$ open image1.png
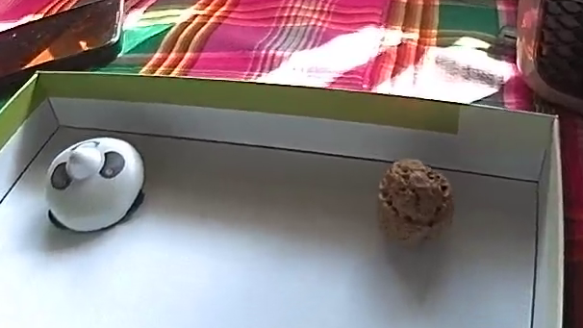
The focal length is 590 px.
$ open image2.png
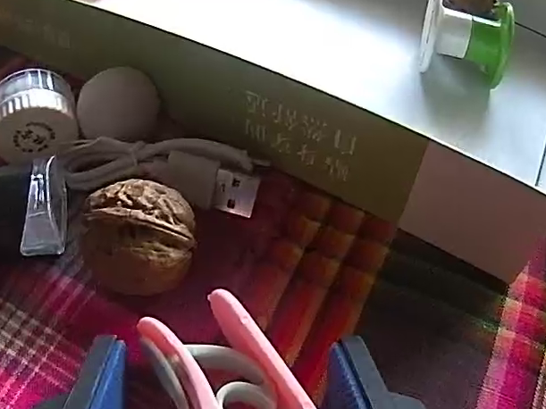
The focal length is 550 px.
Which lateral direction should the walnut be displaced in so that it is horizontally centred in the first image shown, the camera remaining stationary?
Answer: Left
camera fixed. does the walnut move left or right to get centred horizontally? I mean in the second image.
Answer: Right
